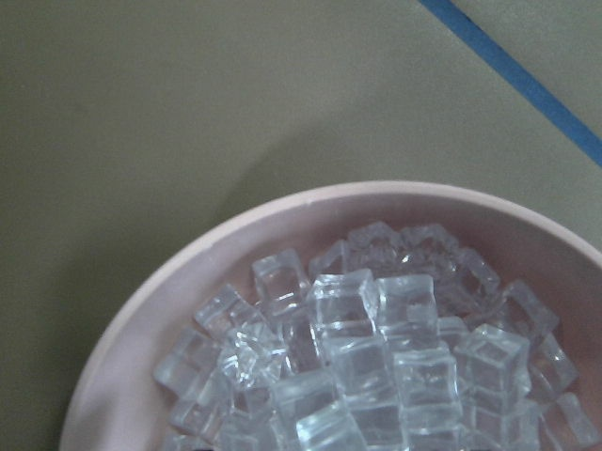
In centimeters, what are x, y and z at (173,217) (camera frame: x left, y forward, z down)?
(6.5, 22.1, -0.3)

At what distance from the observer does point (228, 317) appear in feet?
0.59

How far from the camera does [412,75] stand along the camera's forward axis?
0.707 ft

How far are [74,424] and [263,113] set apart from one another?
0.15 meters

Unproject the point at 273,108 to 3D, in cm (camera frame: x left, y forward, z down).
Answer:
(1.4, 21.7, -5.8)

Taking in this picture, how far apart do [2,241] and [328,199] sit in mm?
188

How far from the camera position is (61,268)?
8.75 inches

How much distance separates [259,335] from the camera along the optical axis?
173mm

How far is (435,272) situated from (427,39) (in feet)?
0.38

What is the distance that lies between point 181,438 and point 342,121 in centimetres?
16.2

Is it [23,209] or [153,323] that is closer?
[153,323]

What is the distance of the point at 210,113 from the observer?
21.7 cm

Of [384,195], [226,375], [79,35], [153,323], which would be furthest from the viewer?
[79,35]

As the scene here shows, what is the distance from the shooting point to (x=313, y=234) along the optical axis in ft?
0.59

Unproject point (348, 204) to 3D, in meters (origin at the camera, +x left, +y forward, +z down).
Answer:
(-0.015, 0.137, -0.006)

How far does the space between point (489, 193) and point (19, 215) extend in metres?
0.24

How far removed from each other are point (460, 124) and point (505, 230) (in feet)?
0.31

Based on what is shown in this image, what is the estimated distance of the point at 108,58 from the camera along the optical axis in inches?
8.42

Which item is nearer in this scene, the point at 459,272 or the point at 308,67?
the point at 459,272

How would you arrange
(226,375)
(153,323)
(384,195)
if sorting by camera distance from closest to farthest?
(384,195) < (153,323) < (226,375)

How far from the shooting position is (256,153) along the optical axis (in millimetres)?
218

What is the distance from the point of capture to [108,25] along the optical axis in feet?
0.70

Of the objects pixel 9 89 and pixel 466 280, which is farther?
pixel 9 89
